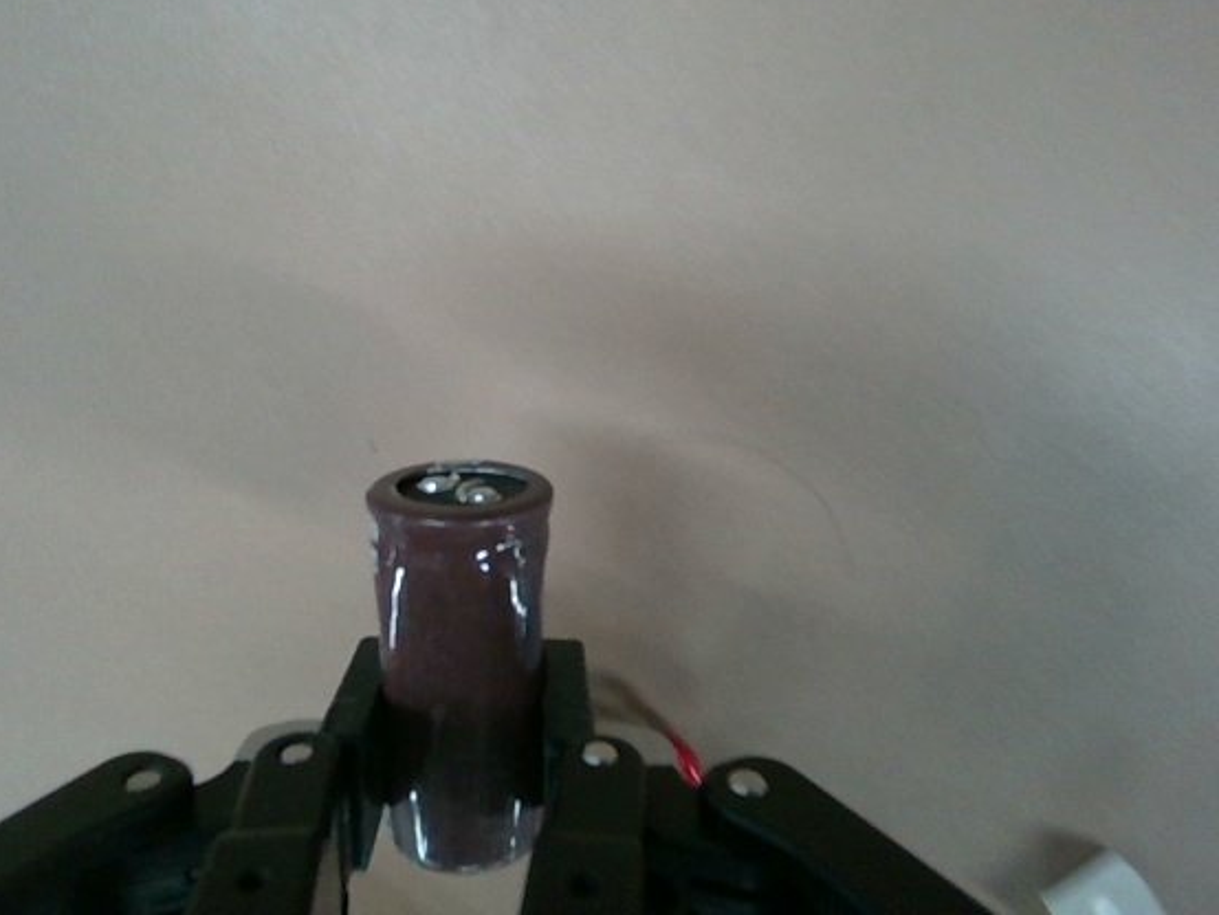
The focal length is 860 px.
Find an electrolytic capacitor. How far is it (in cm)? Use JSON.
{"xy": [458, 528], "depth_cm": 12.8}
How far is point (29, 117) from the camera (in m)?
0.230
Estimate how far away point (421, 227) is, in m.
0.222
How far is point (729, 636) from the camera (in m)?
0.234
